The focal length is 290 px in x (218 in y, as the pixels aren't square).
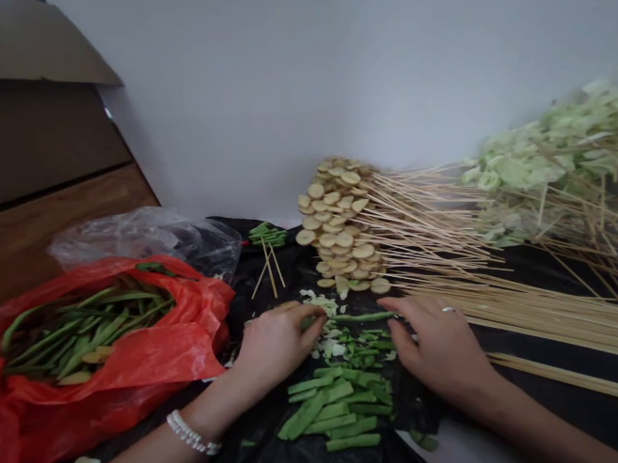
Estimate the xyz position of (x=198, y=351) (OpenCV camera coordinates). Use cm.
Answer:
(-11.3, 16.2, 29.7)

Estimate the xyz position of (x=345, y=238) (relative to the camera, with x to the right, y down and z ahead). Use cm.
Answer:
(5.8, 1.6, 45.7)

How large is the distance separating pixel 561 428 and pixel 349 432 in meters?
0.167

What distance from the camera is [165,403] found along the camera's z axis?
30.0 cm

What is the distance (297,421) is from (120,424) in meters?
0.174

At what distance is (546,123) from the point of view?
462 mm

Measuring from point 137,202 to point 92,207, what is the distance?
0.458 feet

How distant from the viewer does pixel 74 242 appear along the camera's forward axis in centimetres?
44.7

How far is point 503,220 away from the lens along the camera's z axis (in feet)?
1.783

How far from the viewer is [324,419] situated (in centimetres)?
26.2

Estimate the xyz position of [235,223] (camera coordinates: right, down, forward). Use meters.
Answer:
(-0.171, -0.023, 0.702)

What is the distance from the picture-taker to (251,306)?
1.439 feet

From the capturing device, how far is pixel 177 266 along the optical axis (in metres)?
0.432

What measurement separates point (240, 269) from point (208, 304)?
0.624 ft

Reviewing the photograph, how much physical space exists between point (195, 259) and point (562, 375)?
1.828ft

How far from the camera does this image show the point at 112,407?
0.935ft

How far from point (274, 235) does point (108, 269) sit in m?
0.291

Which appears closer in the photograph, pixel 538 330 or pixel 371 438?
pixel 371 438

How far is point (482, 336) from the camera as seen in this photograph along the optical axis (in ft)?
1.176

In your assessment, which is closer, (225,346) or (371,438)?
(371,438)
